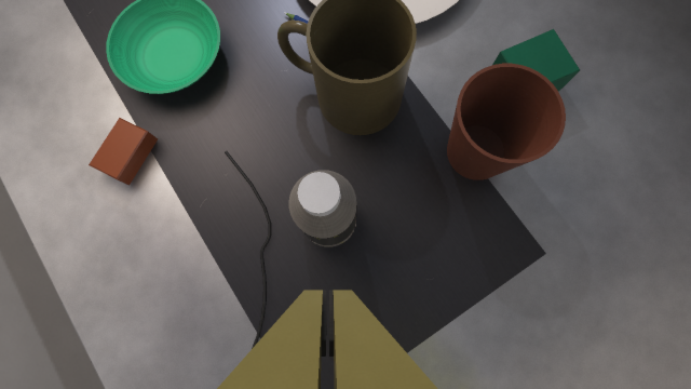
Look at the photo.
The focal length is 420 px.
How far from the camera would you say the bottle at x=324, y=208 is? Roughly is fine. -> I'd say 29 cm.
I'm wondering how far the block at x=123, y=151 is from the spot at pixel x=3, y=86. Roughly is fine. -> My estimate is 18 cm.
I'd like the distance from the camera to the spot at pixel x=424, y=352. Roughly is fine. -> The depth is 38 cm.
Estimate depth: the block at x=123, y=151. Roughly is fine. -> Approximately 40 cm.
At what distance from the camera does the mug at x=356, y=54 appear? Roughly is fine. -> 43 cm, roughly.
